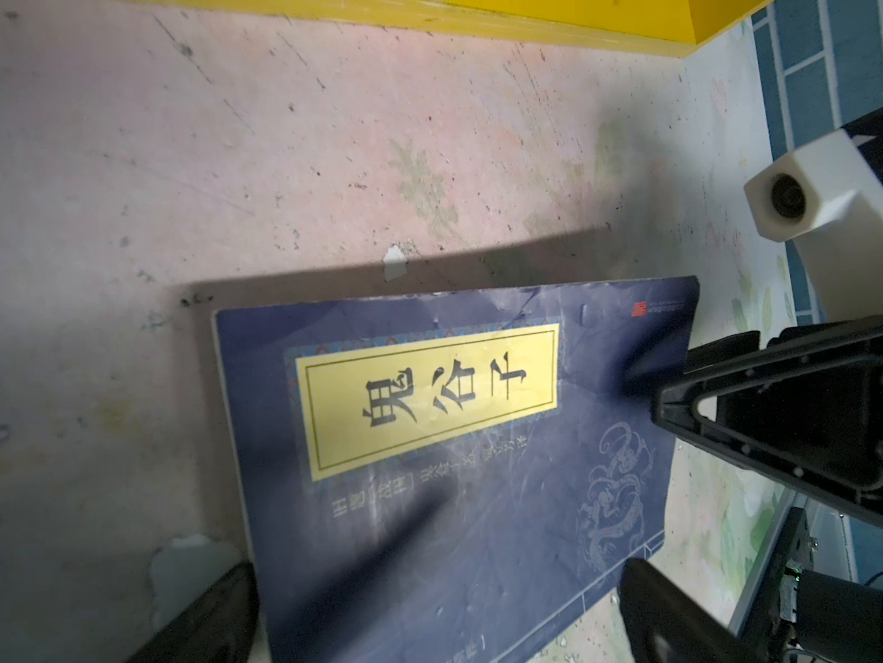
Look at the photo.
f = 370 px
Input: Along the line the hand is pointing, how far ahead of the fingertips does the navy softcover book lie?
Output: 2.6 centimetres.
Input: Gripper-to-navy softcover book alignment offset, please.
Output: 0.6 centimetres right, then 1.6 centimetres up.
